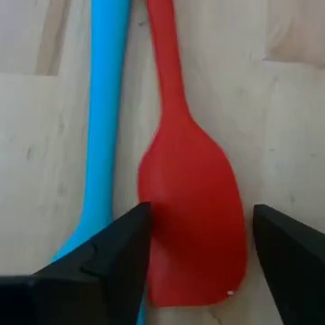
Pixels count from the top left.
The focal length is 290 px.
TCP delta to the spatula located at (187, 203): 0.006 metres left, then 0.012 metres up, then 0.013 metres back
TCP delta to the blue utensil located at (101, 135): 0.035 metres left, then 0.032 metres up, then 0.003 metres back
